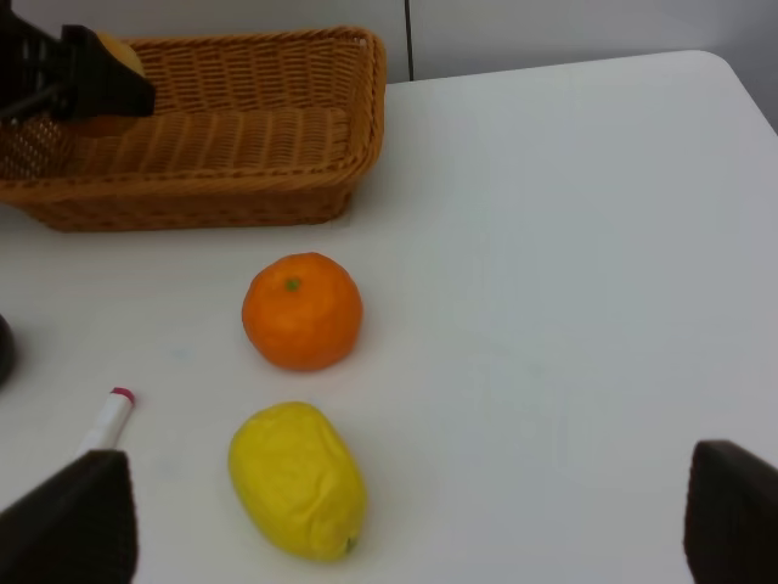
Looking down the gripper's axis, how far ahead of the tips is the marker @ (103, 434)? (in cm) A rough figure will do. 26
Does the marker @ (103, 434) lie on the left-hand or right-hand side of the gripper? left
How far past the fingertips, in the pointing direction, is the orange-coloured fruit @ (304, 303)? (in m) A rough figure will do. 0.29
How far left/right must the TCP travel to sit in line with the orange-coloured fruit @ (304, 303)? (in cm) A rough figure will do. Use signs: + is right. -5
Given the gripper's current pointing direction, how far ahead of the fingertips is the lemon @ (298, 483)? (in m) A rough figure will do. 0.19
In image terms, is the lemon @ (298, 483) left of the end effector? Yep.
